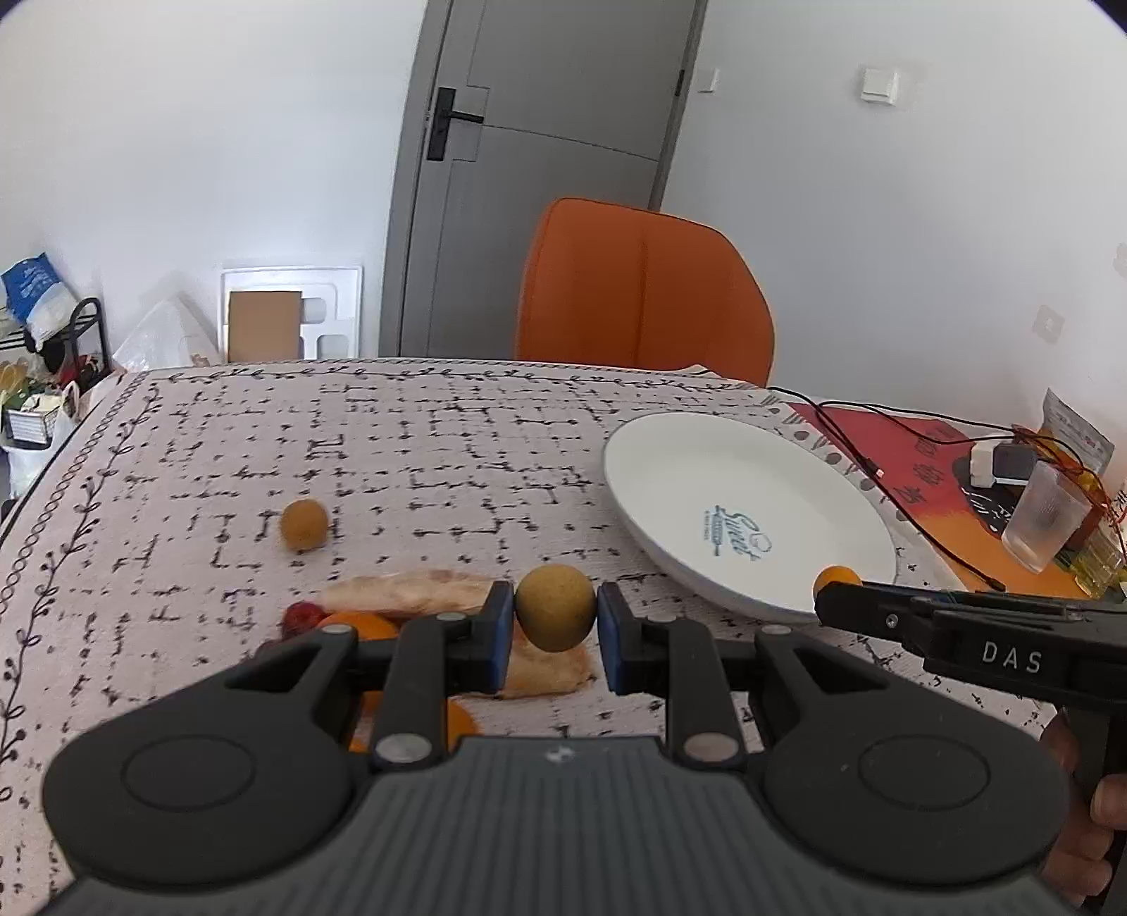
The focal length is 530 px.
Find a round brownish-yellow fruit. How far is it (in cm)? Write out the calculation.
Pixel: (553, 596)
Endpoints: (555, 564), (555, 652)
Span in pixels = 652 − 564 = 88 px
True span ≈ 2.4 cm
Depth = focal length × true span / span in pixels = 530 × 2.4 / 88 = 14.5 cm
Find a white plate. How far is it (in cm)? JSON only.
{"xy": [733, 510], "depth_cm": 35.3}
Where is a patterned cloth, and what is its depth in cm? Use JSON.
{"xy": [146, 561], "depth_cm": 20.9}
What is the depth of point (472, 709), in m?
0.200
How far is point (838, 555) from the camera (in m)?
0.318
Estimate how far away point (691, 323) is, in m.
0.844
